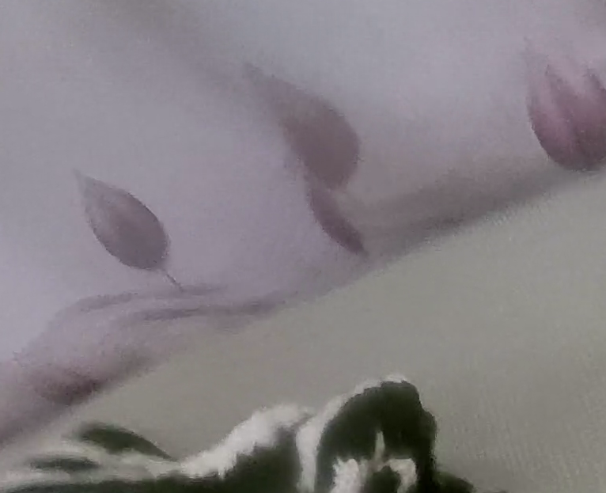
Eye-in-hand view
Quick one: depth of the point at x=539, y=486?
Answer: 16.5 cm
Say the depth of the point at x=405, y=182.
Answer: 33.9 cm
camera to the point at x=22, y=39 distance pls
Answer: 34.2 cm
Work out how far the point at x=168, y=243 is from the point at x=405, y=182.
Answer: 16.6 cm
